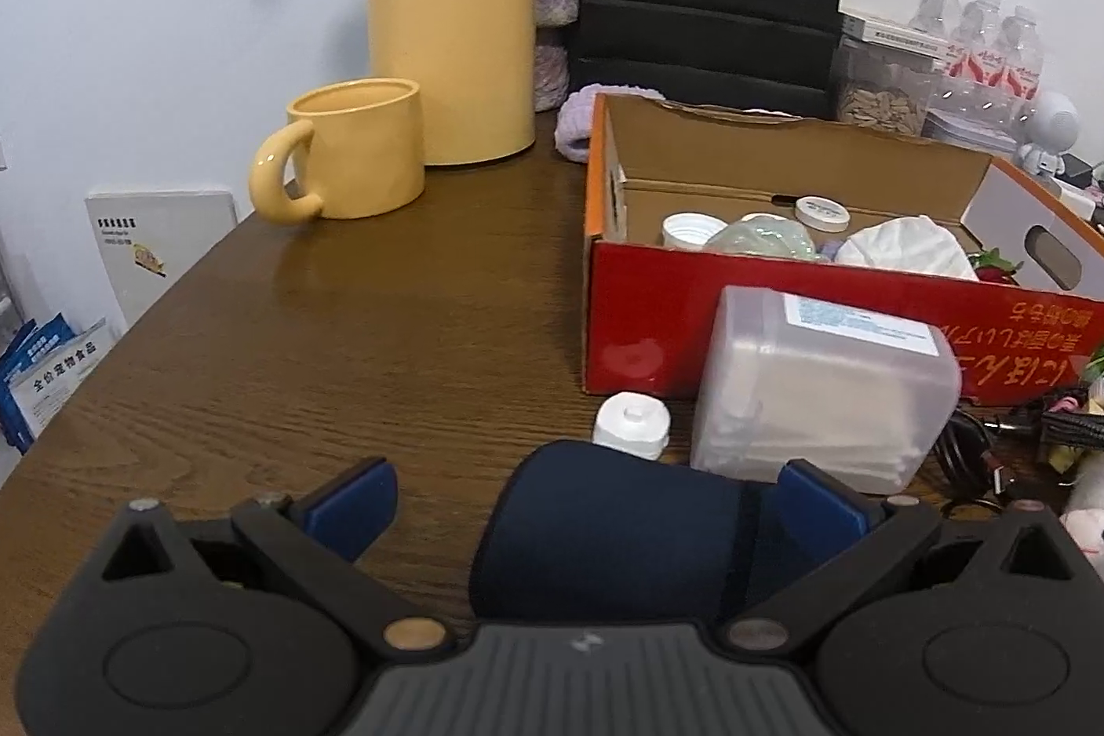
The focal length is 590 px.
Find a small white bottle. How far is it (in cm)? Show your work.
Pixel: (632, 424)
Edge pixels: (597, 412), (669, 434)
Apparent size = √((669 - 597)² + (434 - 412)²) = 75 px
True size ≈ 2.7 cm
Distance from the camera = focal length · true size / apparent size = 590 · 2.7 / 75 = 21.2 cm
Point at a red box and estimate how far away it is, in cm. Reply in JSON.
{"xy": [654, 315], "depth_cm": 20.8}
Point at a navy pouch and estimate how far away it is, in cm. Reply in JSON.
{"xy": [610, 533], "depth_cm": 15.2}
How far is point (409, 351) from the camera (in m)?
0.256
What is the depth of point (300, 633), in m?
0.053
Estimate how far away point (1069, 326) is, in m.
0.202
